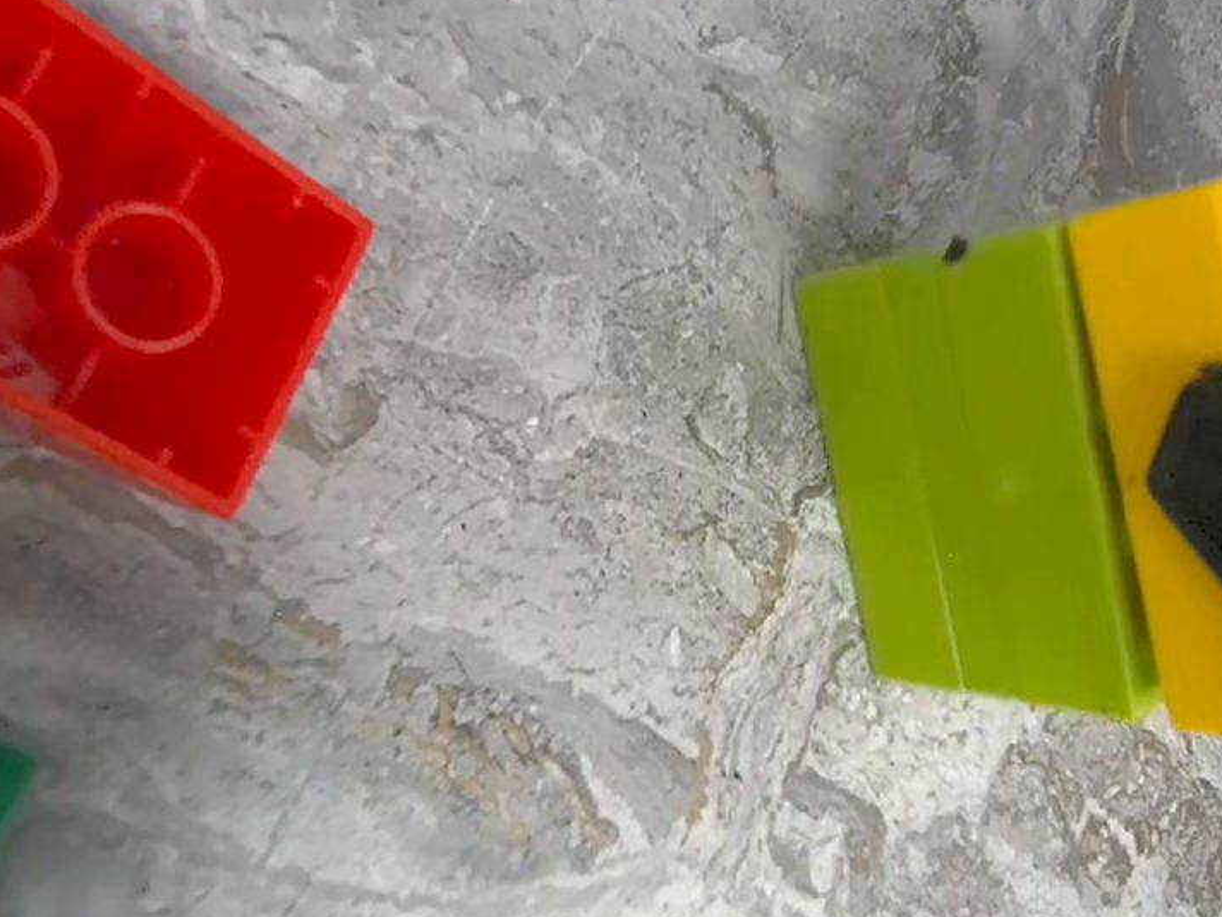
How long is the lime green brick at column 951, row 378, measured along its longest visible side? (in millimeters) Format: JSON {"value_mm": 63}
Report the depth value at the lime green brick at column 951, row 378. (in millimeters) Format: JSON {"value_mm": 168}
